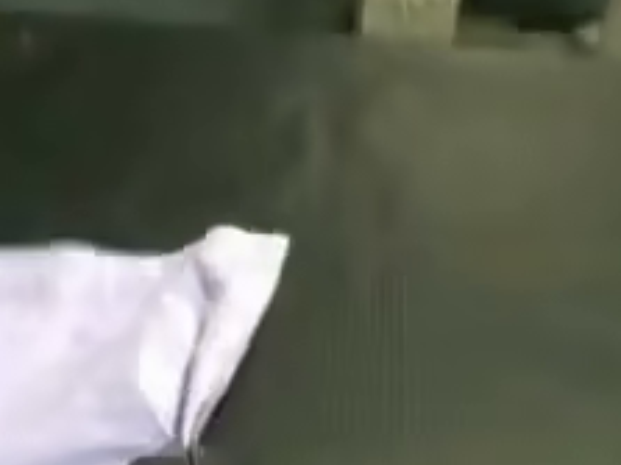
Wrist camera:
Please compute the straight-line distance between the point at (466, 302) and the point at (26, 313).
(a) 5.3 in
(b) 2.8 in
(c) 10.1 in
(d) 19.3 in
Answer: a
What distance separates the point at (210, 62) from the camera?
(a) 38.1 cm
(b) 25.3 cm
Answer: a
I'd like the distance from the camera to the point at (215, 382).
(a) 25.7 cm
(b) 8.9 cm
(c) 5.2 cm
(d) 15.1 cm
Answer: a
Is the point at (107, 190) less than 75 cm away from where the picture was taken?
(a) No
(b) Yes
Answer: b
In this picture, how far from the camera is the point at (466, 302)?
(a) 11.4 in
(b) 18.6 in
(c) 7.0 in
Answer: a
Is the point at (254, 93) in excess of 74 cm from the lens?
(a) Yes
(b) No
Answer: b
